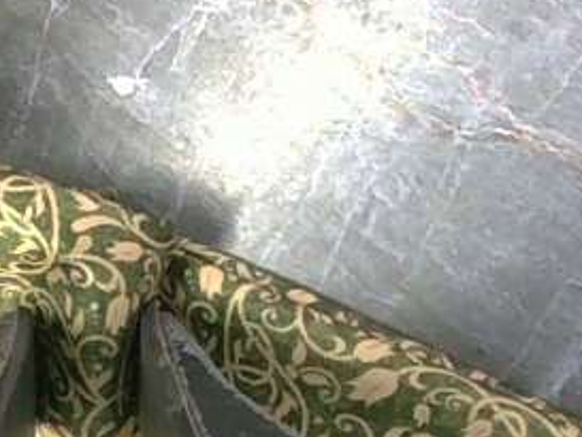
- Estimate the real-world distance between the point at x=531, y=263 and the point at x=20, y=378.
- 7.5 centimetres
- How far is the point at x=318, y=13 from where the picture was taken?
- 14.7 centimetres
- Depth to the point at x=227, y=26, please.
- 15.0 centimetres
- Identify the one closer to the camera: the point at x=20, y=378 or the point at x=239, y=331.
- the point at x=20, y=378
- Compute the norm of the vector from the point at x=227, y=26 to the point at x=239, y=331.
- 4.9 centimetres
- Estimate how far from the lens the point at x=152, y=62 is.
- 15.4 centimetres
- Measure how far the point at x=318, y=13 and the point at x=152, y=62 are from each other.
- 2.9 centimetres
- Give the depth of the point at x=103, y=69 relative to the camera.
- 15.7 centimetres
